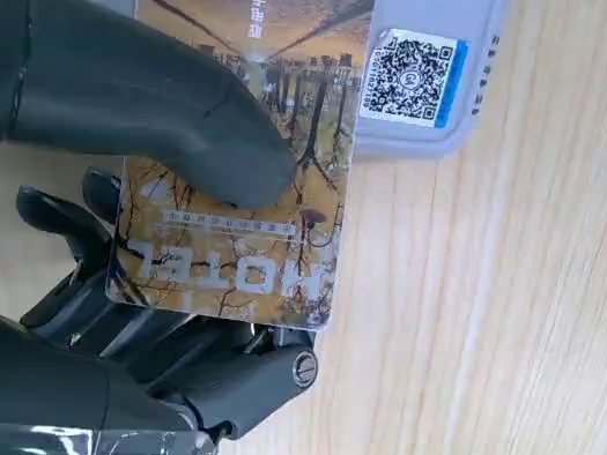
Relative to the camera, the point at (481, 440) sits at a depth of 22.1cm.
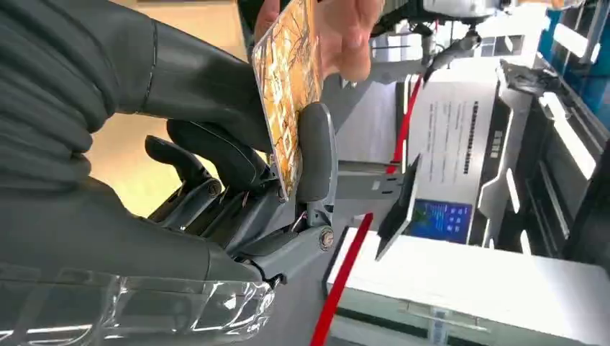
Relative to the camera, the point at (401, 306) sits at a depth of 335.1cm.
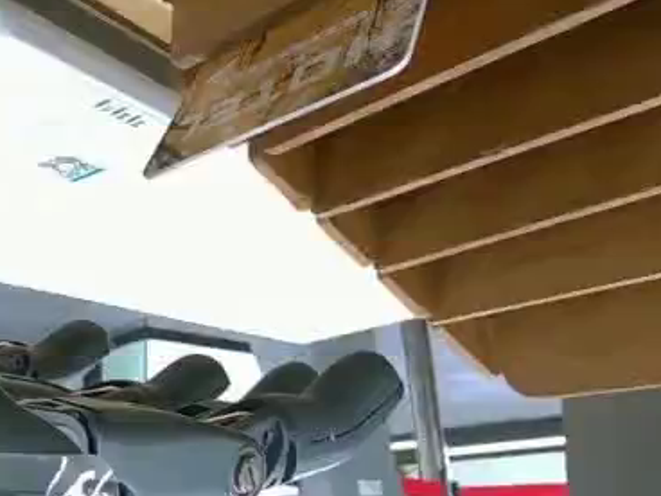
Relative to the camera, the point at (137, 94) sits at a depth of 26.7cm.
